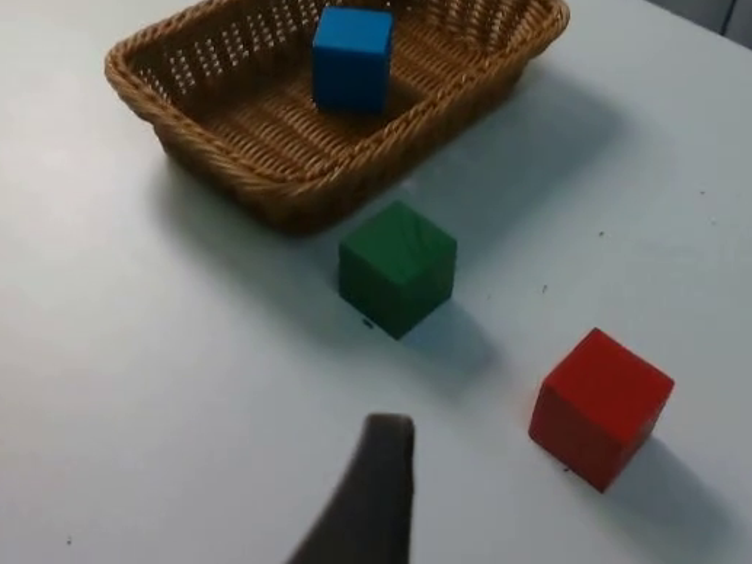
Reading the image line by line, starting at the top like a page of text, which of the blue cube at column 354, row 37 or the green cube at column 399, row 258 comes earlier?
Answer: The blue cube
In image coordinates where y increases downward, which object has the bigger y value: the blue cube at column 354, row 37 or the red cube at column 602, row 397?
Answer: The red cube
In this photo, which way should my eyes move to go from the blue cube at column 354, row 37 to the red cube at column 602, row 397, right or left?
Answer: Right
Would the green cube at column 399, row 258 fit inside a box that only just holds the basket at column 218, row 76?
Answer: Yes
After trading the spots of the red cube at column 602, row 397 and the blue cube at column 354, row 37, which way would the red cube at column 602, row 397 have moved in the picture, right or left?
Answer: Left
Which is less likely to get stuck when fed through a small hole, the basket at column 218, row 76 or the green cube at column 399, row 258?
Answer: The green cube
